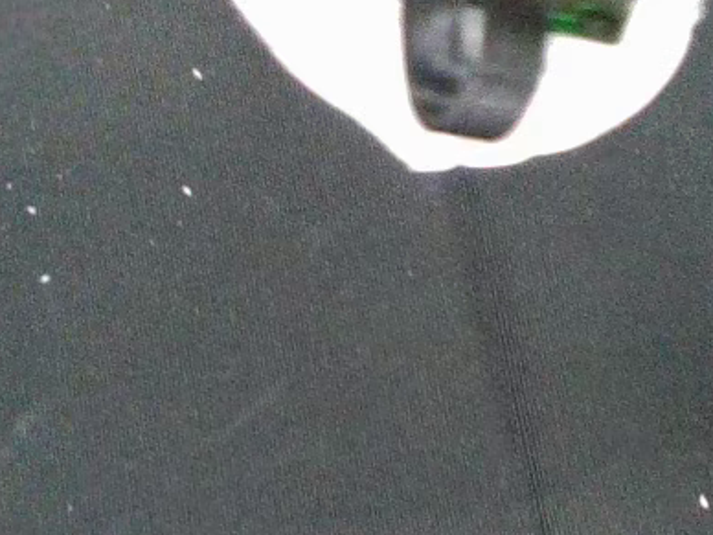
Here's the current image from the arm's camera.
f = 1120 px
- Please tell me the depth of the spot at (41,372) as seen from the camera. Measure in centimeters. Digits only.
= 17.4
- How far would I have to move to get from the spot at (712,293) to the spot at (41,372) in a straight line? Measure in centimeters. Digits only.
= 10.4
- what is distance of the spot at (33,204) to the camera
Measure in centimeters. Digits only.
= 17.7
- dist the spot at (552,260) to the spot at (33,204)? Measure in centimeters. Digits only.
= 8.1
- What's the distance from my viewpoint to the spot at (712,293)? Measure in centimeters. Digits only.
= 17.2
